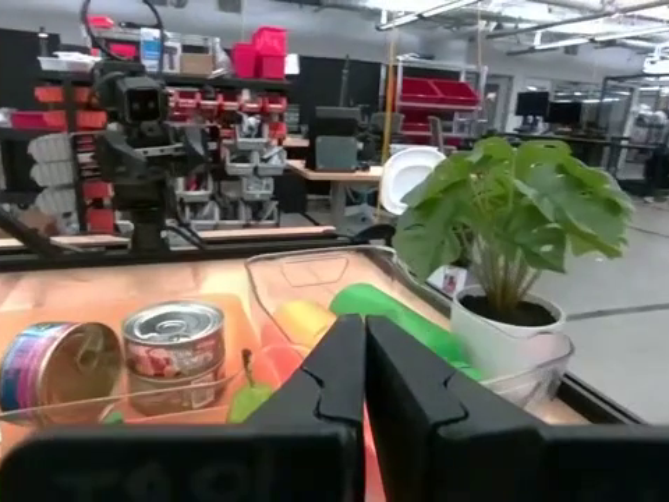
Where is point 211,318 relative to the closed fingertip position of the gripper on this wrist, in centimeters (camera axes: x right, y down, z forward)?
(-11.4, 4.1, 28.5)

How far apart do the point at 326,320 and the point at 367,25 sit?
428.4cm

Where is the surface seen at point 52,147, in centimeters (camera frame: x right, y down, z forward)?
(-134.1, -49.4, 206.2)

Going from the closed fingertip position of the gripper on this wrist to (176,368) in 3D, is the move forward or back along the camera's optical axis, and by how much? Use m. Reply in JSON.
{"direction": "forward", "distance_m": 0.240}

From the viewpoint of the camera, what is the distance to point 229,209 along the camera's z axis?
270.1 centimetres

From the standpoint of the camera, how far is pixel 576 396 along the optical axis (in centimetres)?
43.6

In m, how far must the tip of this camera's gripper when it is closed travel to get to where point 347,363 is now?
0.032

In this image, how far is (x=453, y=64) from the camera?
4564mm

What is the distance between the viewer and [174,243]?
76.0 centimetres

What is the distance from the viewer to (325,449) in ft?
0.115

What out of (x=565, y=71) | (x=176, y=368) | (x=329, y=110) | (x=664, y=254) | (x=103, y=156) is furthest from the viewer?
(x=565, y=71)

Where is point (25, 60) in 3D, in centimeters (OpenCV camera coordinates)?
(-196.9, -121.4, 275.2)

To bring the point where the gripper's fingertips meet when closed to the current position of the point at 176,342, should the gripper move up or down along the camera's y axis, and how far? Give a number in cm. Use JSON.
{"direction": "down", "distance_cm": 5.4}

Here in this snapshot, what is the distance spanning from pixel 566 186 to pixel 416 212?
0.133 metres

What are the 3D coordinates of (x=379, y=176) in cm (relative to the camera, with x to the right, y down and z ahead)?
(23.3, -39.0, 238.4)

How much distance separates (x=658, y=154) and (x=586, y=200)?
230.65 inches

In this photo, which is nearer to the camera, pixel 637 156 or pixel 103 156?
pixel 103 156

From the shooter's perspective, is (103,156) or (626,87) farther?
(626,87)

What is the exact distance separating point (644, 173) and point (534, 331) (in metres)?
5.809

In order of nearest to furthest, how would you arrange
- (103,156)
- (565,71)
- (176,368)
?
(176,368)
(103,156)
(565,71)

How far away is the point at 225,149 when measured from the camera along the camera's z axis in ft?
7.267

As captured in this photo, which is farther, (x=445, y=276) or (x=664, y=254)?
(x=664, y=254)

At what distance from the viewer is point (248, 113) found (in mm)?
2108

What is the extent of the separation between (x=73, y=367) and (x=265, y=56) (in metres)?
1.994

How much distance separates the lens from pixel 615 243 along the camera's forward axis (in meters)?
0.386

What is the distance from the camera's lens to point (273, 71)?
2139 millimetres

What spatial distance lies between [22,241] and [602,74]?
19.202 feet
